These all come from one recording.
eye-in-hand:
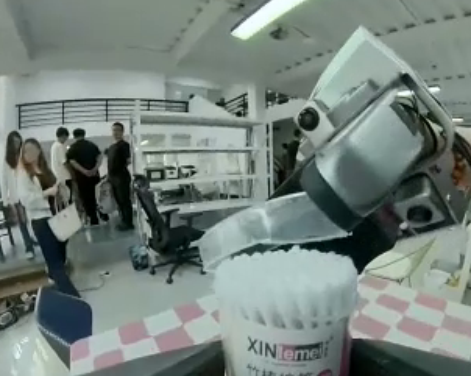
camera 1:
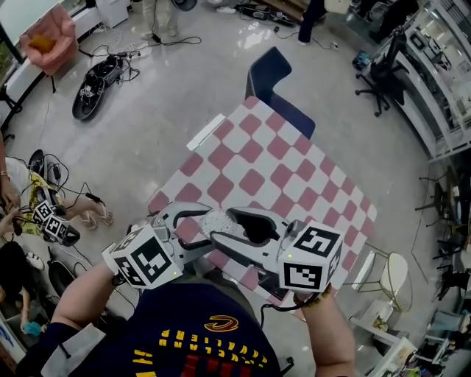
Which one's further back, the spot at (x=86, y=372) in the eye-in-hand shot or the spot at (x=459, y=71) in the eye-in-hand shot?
The spot at (x=459, y=71) in the eye-in-hand shot.

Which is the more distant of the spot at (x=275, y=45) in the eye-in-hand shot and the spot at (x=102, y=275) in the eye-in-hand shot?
The spot at (x=275, y=45) in the eye-in-hand shot.

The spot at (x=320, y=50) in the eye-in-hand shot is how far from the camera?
3.36 m.

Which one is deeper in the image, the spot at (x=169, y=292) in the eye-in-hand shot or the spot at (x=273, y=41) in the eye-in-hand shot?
The spot at (x=273, y=41) in the eye-in-hand shot.

